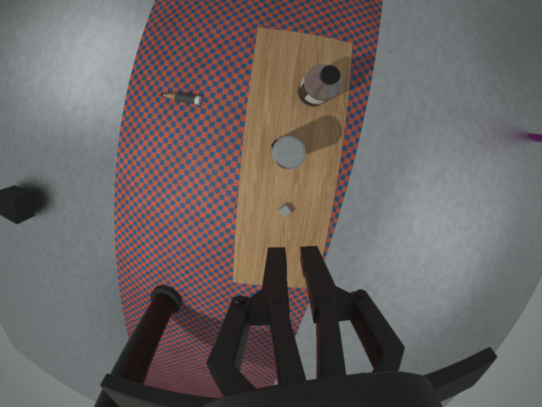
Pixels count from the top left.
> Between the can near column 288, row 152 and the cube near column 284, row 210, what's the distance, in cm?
Just about 17.2 cm.
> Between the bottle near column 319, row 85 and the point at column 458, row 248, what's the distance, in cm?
Just about 196.8 cm.
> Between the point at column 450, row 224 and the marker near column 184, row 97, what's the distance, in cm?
Just about 189.0 cm.
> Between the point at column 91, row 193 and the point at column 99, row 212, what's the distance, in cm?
Just about 14.6 cm.
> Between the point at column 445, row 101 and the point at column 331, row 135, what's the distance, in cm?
Just about 140.1 cm.
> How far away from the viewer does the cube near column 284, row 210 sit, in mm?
The camera is 502 mm from the cube near column 284, row 210.
